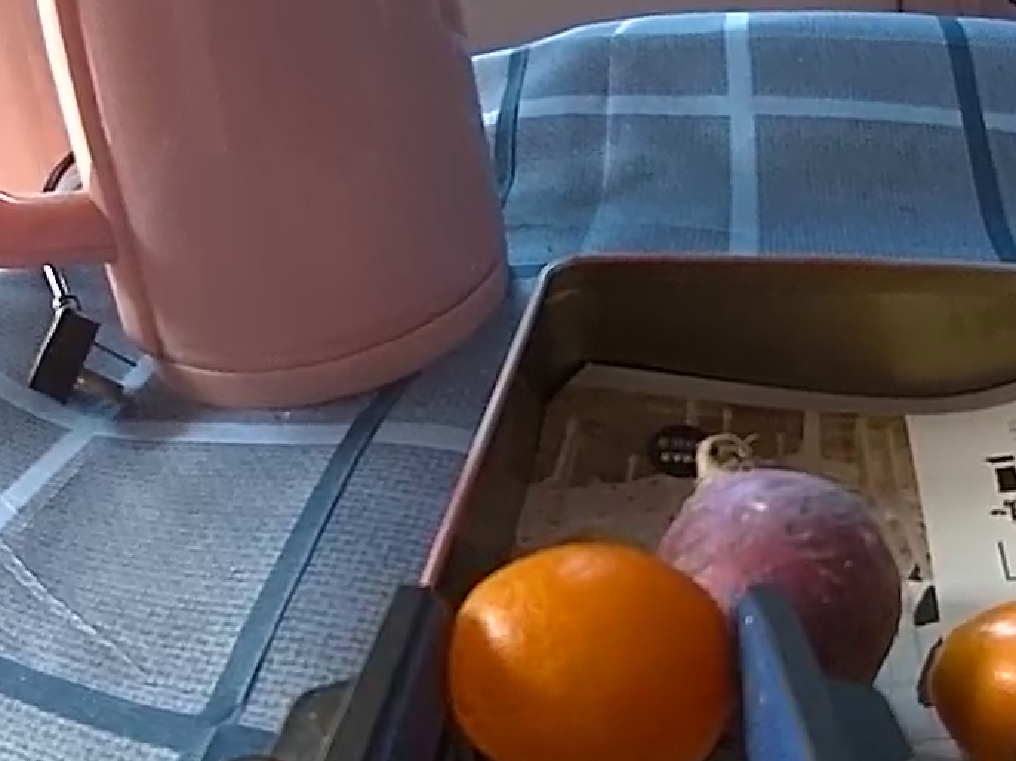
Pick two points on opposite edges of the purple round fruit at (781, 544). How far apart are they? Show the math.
Physical size ~ 4.3 cm
Edge pixels: (693, 490), (901, 618)
Size in the image = sqrt((901 - 693)**2 + (618 - 490)**2) = 244 px
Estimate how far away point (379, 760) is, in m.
0.084
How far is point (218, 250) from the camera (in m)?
0.250
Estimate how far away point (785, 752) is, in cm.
8.7
